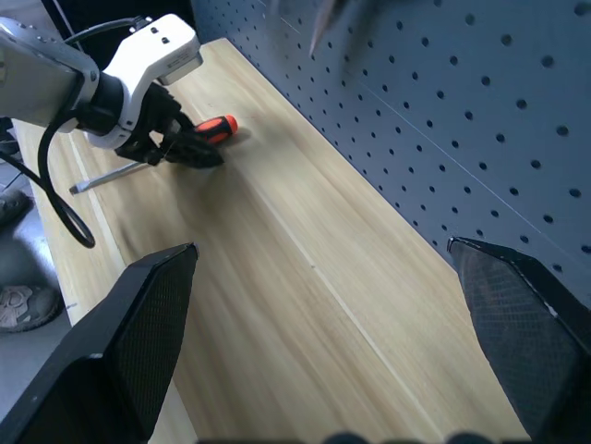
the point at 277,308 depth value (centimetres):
28.2
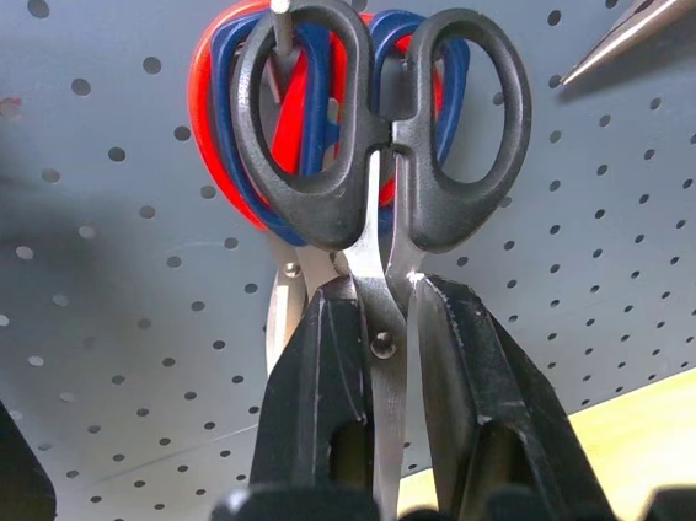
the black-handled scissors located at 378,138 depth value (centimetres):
9.6
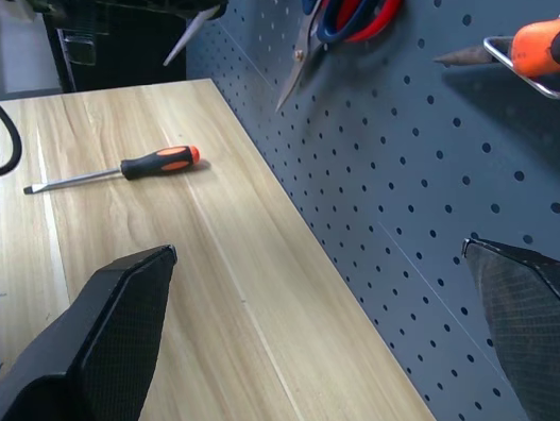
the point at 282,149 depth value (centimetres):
46.4
